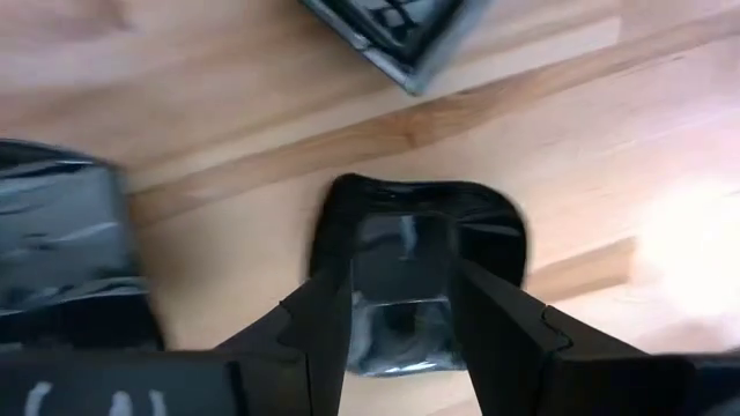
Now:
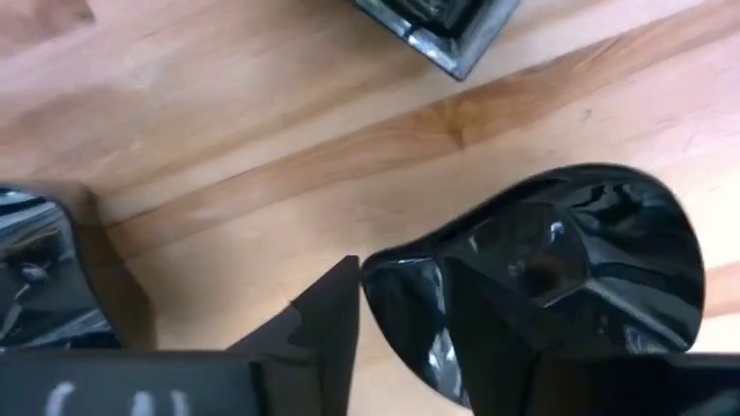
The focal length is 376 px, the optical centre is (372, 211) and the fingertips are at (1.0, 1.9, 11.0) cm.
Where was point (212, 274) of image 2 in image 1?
[206, 245]
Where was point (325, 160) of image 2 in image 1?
[307, 151]
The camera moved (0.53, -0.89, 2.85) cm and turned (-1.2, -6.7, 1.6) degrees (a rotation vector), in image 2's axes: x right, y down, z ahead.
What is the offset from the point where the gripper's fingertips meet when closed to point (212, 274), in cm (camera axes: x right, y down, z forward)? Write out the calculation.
Same point in image 1: (206, 245)
Lens distortion: small
Without the rotation = (206, 245) rotated by (1.2, 6.7, -1.6) degrees = (257, 240)
Disparity in x = 257 − 212 = 45 px
Pixels from centre = 257 − 372 = -115 px
Depth = (focal length × move right − pixels from centre × move ahead) ÷ disparity = (376 × 0.53 − (-115) × 2.85) ÷ 45 = (199.28 − (-327.75)) ÷ 45 = 527.03 ÷ 45 = 11.7 cm
Right of the camera = (x − centre x) × depth ÷ focal length = (212 − 372) × 11.7 ÷ 376 = -5.0 cm
Down from the camera = (y − centre y) × depth ÷ focal length = (274 − 211) × 11.7 ÷ 376 = 2.0 cm
From the fingertips = (right, down, depth) − fingertips = (-5.0, 2.0, 11.7) − (1.0, 1.9, 11.0) = (-6.0, 0.1, 0.7) cm
Between the fingers? no
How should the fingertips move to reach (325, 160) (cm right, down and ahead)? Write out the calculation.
Same point in image 1: (307, 151)
Lens distortion: small
Without the rotation = (307, 151) rotated by (1.2, 6.7, -1.6) degrees = (350, 145)
Disparity in x = 350 − 325 = 25 px
Pixels from centre = 350 − 372 = -22 px
Depth = (focal length × move right − pixels from centre × move ahead) ÷ disparity = (376 × 0.53 − (-22) × 2.85) ÷ 25 = (199.28 − (-62.7)) ÷ 25 = 261.98 ÷ 25 = 10.5 cm
Right of the camera = (x − centre x) × depth ÷ focal length = (325 − 372) × 10.5 ÷ 376 = -1.3 cm
Down from the camera = (y − centre y) × depth ÷ focal length = (160 − 211) × 10.5 ÷ 376 = -1.4 cm
From the fingertips = (right, down, depth) − fingertips = (-1.3, -1.4, 10.5) − (1.0, 1.9, 11.0) = (-2.3, -3.3, -0.5) cm
Between the fingers? no
